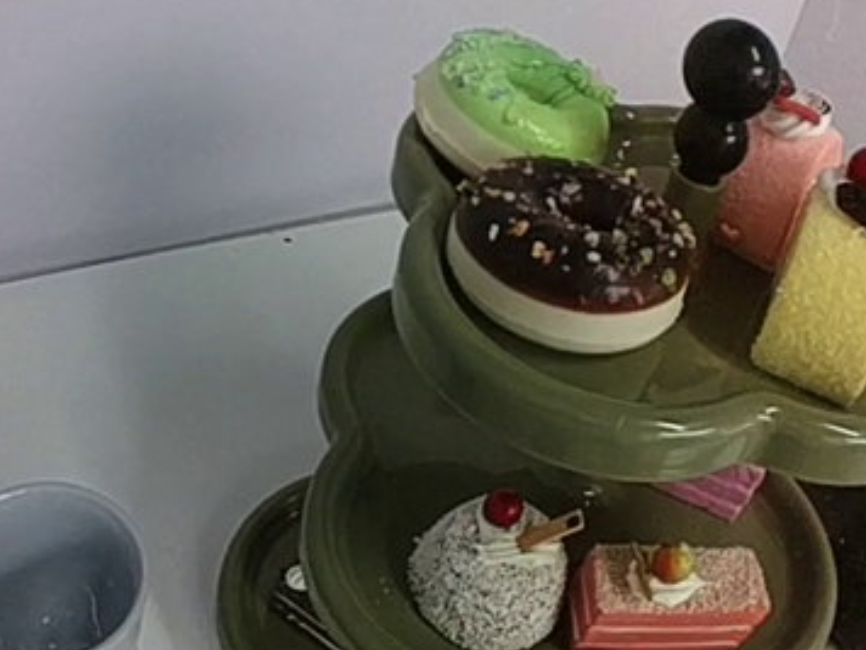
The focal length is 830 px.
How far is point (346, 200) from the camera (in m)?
0.695
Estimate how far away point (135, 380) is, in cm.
51.0
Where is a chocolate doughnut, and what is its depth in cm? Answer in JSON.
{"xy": [568, 251], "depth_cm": 19.6}
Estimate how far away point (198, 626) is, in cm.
39.2
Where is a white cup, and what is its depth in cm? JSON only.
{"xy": [42, 563], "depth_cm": 34.4}
